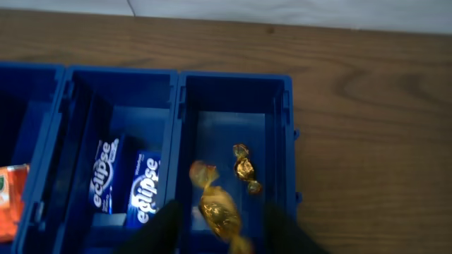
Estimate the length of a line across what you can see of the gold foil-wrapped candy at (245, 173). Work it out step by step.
True size ≈ 5.6 cm
Edge pixels: (236, 145), (253, 193)
Size in pixels = √((253 - 236)² + (193 - 145)²) = 51 px
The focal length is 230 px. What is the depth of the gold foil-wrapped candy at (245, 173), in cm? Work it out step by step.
Distance = focal length · true size / size in pixels = 230 · 5.6 / 51 = 25.3 cm
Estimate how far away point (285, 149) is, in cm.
19.2
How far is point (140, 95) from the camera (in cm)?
24.6
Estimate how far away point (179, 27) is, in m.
0.317
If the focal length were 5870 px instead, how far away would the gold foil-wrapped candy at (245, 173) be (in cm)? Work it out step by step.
Distance = focal length · true size / size in pixels = 5870 · 5.6 / 51 = 644.5 cm
